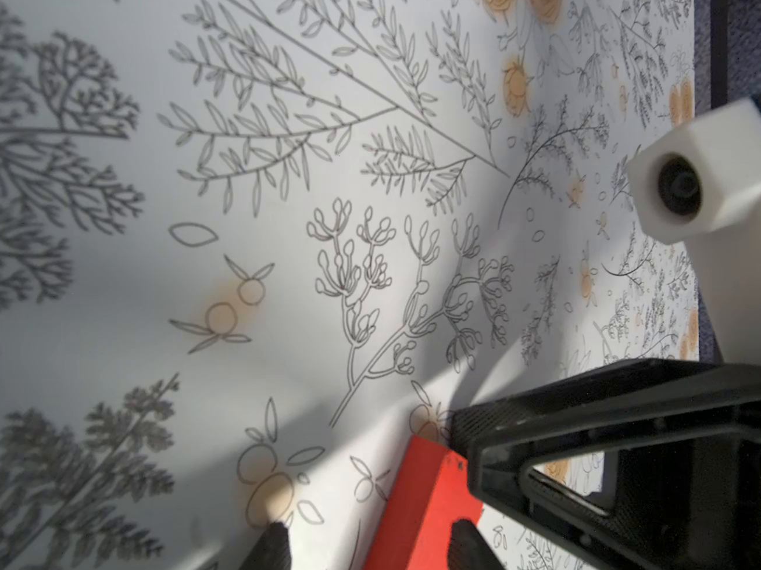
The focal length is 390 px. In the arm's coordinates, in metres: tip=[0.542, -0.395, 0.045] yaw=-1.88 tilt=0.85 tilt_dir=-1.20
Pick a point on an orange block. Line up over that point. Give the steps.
Orange block: pixel (404, 561)
Where the gripper would land: (326, 515)
Error right in the image ≈ 0.018 m
Error up in the image ≈ -0.014 m
Image right, in the arm's axes = (cos(yaw), sin(yaw)) = (cos(-1.88), sin(-1.88)) = (-0.304, -0.953)
Image up, in the arm's axes = (-sin(yaw), cos(yaw)) = (0.953, -0.304)
Move = error right × image right + error up × image up = 0.018 × (-0.304, -0.953) + (-0.014) × (0.953, -0.304) = (-0.019, -0.013) m
Goal = tip + move = (0.542, -0.395) + (-0.019, -0.013) = (0.523, -0.408) m
Distance to move = √((-0.019)² + (-0.013)²) = 0.023 m
Lined up already (within 0.02 m)? 0.023 ≥ 0.02, so no
